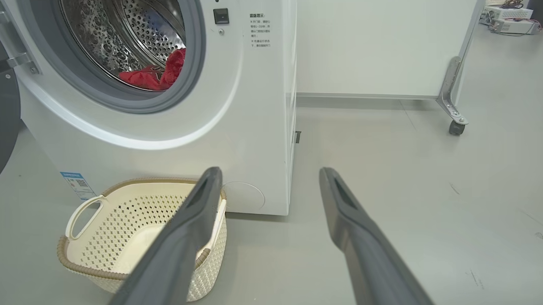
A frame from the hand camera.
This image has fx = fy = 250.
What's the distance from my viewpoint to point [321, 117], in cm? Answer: 107.0 cm
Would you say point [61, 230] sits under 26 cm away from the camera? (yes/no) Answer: no
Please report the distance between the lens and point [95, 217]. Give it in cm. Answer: 47.9 cm
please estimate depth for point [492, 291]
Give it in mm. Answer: 447 mm
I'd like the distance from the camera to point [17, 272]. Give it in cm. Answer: 50.1 cm
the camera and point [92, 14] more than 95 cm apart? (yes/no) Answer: no
